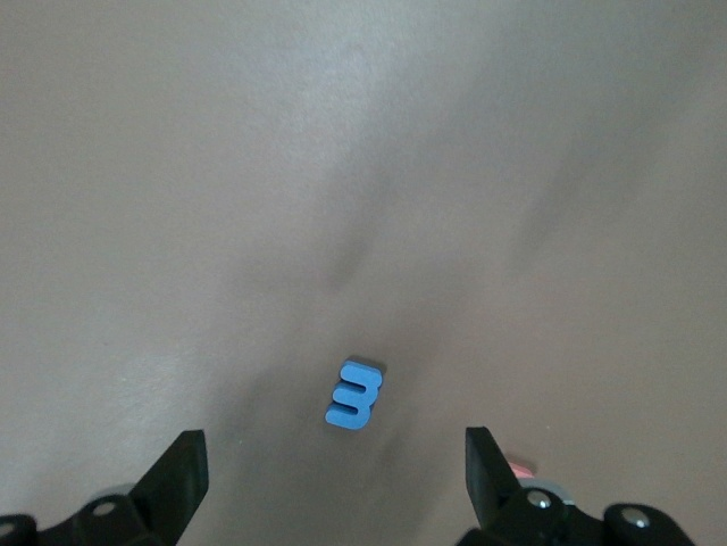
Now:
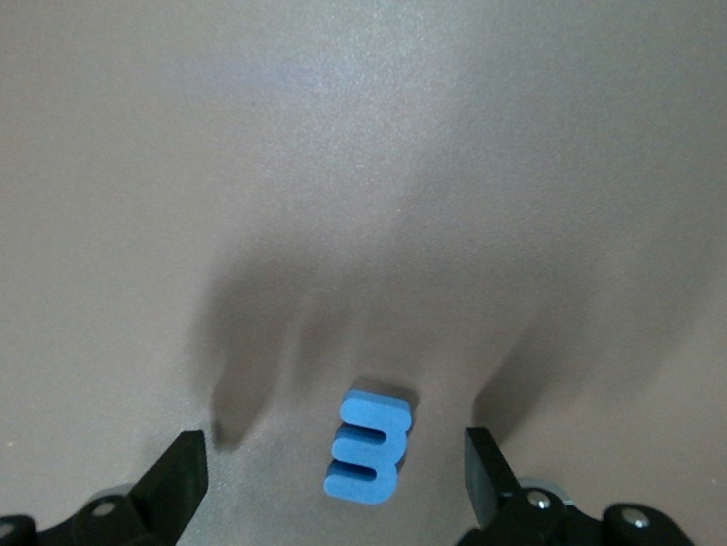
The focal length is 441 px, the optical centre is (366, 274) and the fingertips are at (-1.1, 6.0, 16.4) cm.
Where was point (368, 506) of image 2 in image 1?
[351, 430]
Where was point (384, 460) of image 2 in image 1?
[363, 403]
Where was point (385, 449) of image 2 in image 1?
[365, 397]
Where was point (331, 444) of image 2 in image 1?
[331, 391]
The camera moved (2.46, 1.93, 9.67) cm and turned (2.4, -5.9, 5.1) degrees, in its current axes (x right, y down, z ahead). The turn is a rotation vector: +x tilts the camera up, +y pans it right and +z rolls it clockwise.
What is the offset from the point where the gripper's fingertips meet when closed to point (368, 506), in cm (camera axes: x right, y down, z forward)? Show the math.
Same point in image 1: (351, 430)
Lens distortion: small
Without the rotation = (351, 430) rotated by (-2.4, 5.9, -5.1) degrees = (412, 450)
Disparity in y = 450 - 506 = -56 px
Pixels from centre = 450 - 274 = 176 px
Depth = (focal length × move down - pixels from centre × move ahead) / disparity = (441 × 1.93 - 176 × 9.67) / (-56) = (851.13 - 1701.92) / (-56) = -850.79 / (-56) = 15.2 cm
Right of the camera = (x - centre x) × depth / focal length = (368 - 366) × 15.2 / 441 = 0.1 cm
Down from the camera = (y - centre y) × depth / focal length = (506 - 274) × 15.2 / 441 = 8.0 cm
From the fingertips = (right, down, depth) - fingertips = (0.1, 8.0, 15.2) - (-1.1, 6.0, 16.4) = (1.2, 2.0, -1.2) cm
Is that point where the fingertips would close? no
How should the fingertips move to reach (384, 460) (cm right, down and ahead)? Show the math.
Same point in image 1: (363, 403)
Lens distortion: small
Without the rotation = (363, 403) rotated by (-2.4, 5.9, -5.1) degrees = (421, 422)
Disparity in y = 422 - 460 = -38 px
Pixels from centre = 422 - 274 = 148 px
Depth = (focal length × move down - pixels from centre × move ahead) / disparity = (441 × 1.93 - 148 × 9.67) / (-38) = (851.13 - 1431.16) / (-38) = -580.03 / (-38) = 15.3 cm
Right of the camera = (x - centre x) × depth / focal length = (384 - 366) × 15.3 / 441 = 0.6 cm
Down from the camera = (y - centre y) × depth / focal length = (460 - 274) × 15.3 / 441 = 6.5 cm
From the fingertips = (right, down, depth) - fingertips = (0.6, 6.5, 15.3) - (-1.1, 6.0, 16.4) = (1.7, 0.5, -1.1) cm
Is that point where the fingertips would close? yes
